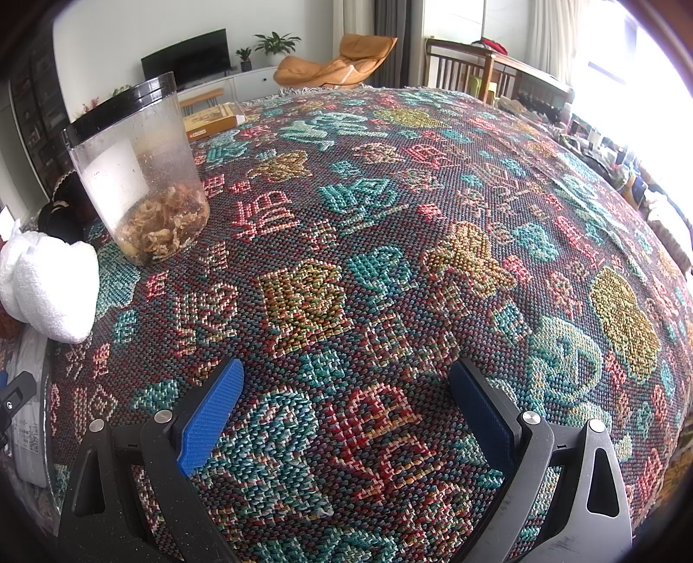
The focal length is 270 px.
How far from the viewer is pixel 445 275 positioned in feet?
0.469

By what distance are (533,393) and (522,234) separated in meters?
0.123

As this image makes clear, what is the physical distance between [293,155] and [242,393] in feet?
0.724

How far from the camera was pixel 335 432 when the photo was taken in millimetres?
97

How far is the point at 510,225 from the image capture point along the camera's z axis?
0.174m

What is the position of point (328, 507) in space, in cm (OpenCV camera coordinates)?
(-0.6, 8.5, 7.7)

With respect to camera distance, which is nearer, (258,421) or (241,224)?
(258,421)

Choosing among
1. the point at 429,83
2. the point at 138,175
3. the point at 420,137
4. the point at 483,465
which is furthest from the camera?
the point at 429,83

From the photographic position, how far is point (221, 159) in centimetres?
24.7

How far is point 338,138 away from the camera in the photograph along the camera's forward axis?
262 millimetres

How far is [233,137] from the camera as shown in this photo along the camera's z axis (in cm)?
29.1

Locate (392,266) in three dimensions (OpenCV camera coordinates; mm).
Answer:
(28, -11, 147)

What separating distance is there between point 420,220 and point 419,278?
5.2cm

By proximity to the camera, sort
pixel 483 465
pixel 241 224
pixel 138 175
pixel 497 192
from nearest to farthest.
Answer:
pixel 483 465, pixel 138 175, pixel 241 224, pixel 497 192

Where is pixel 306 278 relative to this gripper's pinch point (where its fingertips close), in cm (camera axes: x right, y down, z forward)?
(-2.1, -4.1, 1.5)

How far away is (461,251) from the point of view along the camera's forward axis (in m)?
0.154

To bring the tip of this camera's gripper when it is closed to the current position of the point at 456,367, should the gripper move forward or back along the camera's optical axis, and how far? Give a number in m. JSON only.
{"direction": "back", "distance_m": 0.026}

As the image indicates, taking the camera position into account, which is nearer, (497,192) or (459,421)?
(459,421)

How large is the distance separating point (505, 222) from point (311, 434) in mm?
195

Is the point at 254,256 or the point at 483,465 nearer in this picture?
the point at 483,465

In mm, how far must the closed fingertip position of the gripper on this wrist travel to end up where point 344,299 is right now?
31

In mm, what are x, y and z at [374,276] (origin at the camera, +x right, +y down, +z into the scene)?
(17, -6, 144)

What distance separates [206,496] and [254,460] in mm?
31

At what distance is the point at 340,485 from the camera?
0.273 ft

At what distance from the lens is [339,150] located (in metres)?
0.240

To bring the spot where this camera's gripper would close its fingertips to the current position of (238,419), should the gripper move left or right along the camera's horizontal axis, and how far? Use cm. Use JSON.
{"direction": "left", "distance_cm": 4.7}

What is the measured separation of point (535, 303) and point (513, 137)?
1.142 feet
